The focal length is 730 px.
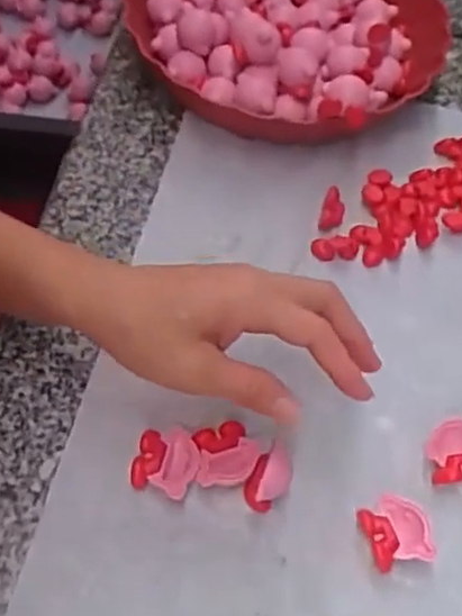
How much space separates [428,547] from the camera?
0.38 m

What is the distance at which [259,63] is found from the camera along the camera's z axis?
52.3 cm

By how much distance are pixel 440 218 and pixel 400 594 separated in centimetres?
24.8

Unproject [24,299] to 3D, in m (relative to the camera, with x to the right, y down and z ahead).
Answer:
(-0.104, -0.004, 0.364)

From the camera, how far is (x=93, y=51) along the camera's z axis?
3.028 ft

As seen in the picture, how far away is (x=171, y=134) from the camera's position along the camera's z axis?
0.52 meters

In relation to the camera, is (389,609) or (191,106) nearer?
(389,609)

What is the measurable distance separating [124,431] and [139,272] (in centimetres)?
10.2

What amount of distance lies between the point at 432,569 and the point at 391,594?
0.03 m

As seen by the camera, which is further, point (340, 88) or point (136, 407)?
point (340, 88)

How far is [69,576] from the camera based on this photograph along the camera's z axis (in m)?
0.36

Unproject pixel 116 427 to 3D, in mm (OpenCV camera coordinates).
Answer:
(-63, 66, 404)

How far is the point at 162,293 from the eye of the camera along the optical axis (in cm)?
33.3

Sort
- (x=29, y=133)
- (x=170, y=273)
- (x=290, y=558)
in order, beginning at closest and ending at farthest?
(x=170, y=273)
(x=290, y=558)
(x=29, y=133)

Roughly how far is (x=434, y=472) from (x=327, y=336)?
122 millimetres

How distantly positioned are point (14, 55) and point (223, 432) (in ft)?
2.09

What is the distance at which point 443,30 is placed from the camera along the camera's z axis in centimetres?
54.4

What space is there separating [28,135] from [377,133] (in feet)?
1.12

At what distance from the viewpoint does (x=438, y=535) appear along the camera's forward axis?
397mm

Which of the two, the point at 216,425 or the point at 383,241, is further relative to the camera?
the point at 383,241

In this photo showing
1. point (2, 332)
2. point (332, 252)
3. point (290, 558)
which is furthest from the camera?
point (332, 252)

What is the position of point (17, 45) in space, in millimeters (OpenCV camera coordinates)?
(-261, -320, 864)

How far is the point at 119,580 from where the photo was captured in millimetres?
367
